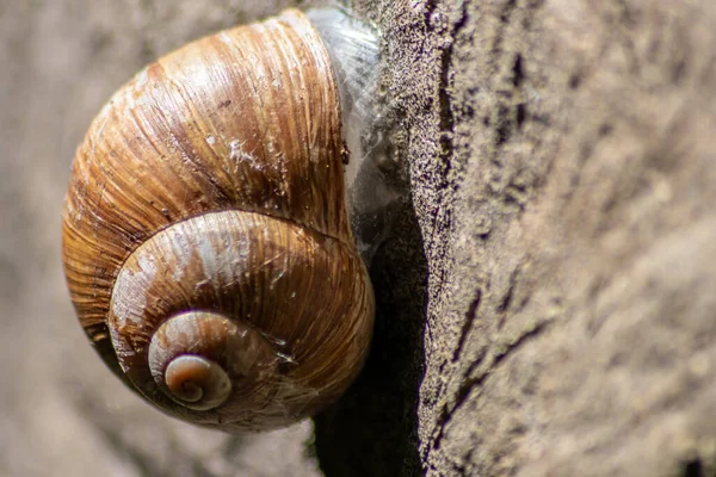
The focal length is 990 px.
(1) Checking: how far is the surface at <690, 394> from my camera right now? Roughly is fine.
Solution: 71 millimetres
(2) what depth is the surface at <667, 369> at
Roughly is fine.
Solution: 72 millimetres
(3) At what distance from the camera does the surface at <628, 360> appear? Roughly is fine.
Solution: 74 millimetres
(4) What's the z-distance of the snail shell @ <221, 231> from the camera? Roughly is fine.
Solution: 88 millimetres
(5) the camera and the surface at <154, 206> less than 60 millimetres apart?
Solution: no
